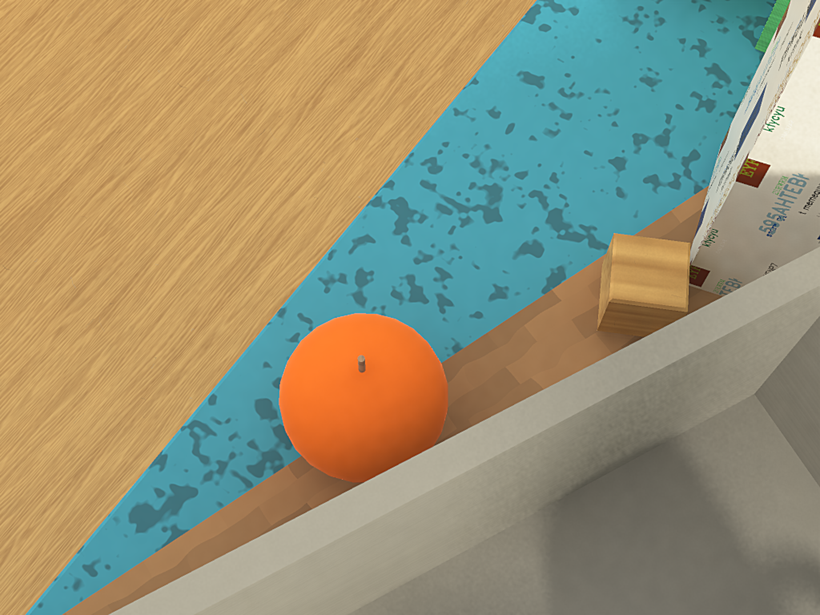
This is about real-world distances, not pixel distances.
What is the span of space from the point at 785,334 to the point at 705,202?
0.381 ft

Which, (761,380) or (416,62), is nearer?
(761,380)

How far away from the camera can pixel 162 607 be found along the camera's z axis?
0.982ft

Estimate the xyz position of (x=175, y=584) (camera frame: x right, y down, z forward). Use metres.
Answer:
(-0.062, 0.074, 0.302)

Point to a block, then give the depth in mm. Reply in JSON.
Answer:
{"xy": [643, 284], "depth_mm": 440}

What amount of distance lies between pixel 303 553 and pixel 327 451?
0.307 feet

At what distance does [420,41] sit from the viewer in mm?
1656

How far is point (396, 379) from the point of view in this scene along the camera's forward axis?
0.395 m

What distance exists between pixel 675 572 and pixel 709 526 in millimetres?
23

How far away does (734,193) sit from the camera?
0.405 meters

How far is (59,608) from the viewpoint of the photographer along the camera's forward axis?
0.418m

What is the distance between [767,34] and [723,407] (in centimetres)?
18.3

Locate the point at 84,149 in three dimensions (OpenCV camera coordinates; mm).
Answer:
(-452, -220, 1572)

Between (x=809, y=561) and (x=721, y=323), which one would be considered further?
(x=809, y=561)

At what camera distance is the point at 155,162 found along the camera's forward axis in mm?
1565

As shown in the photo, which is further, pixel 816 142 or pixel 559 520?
pixel 559 520

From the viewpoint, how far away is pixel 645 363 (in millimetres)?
330

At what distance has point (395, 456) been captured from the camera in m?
0.399
